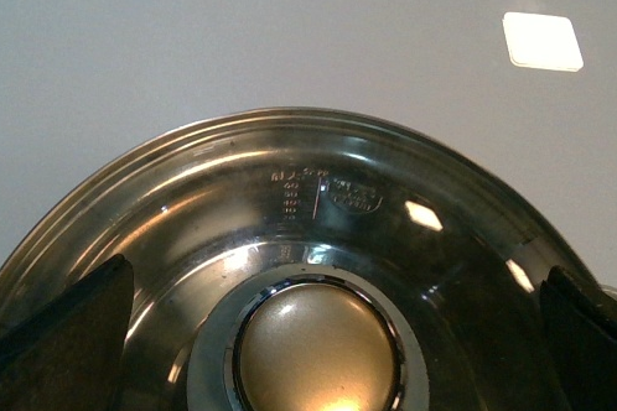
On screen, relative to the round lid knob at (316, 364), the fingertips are higher.
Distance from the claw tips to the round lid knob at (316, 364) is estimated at 22mm.
